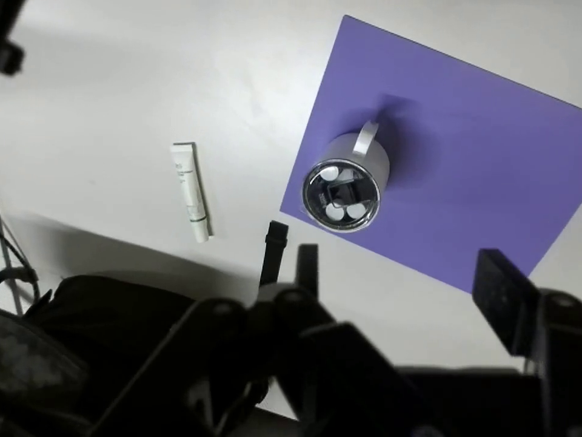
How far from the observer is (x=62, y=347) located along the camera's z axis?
0.578 meters

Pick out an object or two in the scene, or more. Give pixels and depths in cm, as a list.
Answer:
- purple sheet (493, 158): 49.6 cm
- white travel mug (376, 160): 48.4 cm

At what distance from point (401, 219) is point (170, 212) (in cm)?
34.2

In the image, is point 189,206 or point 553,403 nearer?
point 553,403

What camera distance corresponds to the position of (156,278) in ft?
2.459

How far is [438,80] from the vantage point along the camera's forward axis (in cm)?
47.8

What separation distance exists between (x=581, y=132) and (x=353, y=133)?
245 mm

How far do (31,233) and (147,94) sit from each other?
36.8 cm

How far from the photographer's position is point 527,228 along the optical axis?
1.704ft

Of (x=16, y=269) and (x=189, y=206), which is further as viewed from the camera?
(x=16, y=269)

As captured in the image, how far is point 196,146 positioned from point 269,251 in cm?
17.8

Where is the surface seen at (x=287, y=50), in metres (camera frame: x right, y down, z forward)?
(-0.004, -0.194, 0.516)

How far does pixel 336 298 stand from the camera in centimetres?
65.6

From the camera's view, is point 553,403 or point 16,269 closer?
point 553,403

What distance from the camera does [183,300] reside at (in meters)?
0.728

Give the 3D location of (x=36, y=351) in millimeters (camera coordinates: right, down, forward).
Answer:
(-320, 167, 582)

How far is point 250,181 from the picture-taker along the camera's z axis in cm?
61.0

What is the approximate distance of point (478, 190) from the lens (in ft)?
1.699
